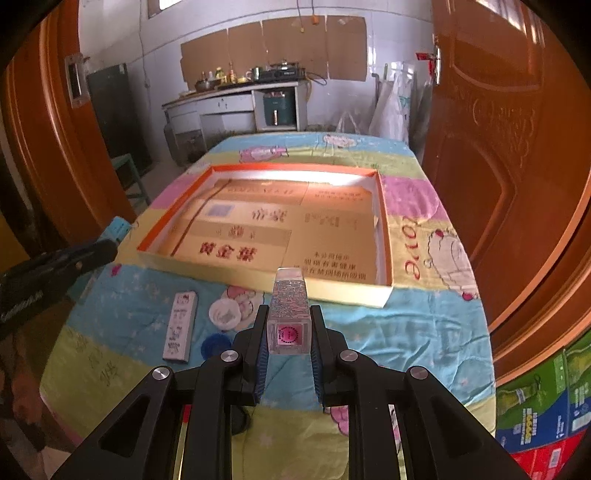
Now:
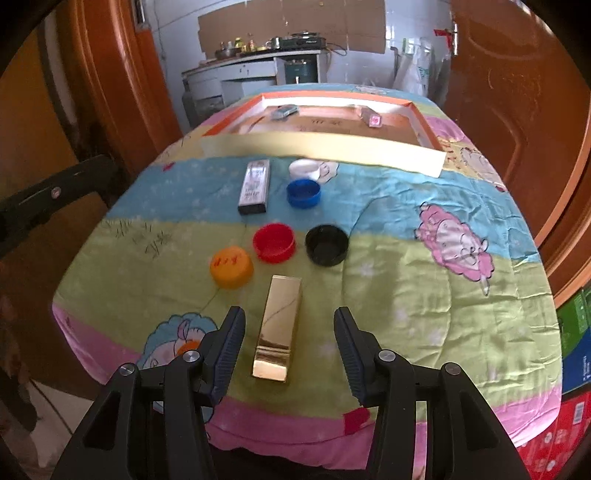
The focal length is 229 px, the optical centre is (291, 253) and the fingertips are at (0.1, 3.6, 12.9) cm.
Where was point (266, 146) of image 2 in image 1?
[193, 272]
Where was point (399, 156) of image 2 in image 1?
[332, 293]
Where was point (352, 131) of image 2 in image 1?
[293, 234]
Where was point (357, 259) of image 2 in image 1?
[258, 431]
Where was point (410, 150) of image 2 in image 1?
[344, 289]
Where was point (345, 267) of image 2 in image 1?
[247, 437]
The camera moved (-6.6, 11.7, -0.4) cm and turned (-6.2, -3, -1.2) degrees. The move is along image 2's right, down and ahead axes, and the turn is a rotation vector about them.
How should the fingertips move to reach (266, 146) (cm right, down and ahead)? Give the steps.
In image 1: (193, 272)
Lens distortion: too large to triangulate
Depth by eye ≈ 24.6 cm
Right of the camera ≈ -2.9 cm
Down from the camera ≈ -12.5 cm
Offset = (right, down, depth) − fingertips = (-2.9, -12.5, 24.6) − (0.1, 3.6, 12.9) = (-3.0, -16.1, 11.7) cm
Is that point where the fingertips would close? no
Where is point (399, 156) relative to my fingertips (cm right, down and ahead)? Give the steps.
In image 1: (332, 293)
Lens distortion: too large to triangulate
Depth by eye ≈ 20.6 cm
Right of the camera ≈ 11.4 cm
Down from the camera ≈ -10.2 cm
Offset = (right, down, depth) − fingertips = (11.4, -10.2, 20.6) − (0.1, 3.6, 12.9) = (11.3, -13.8, 7.7) cm
Is that point where the fingertips would close? no
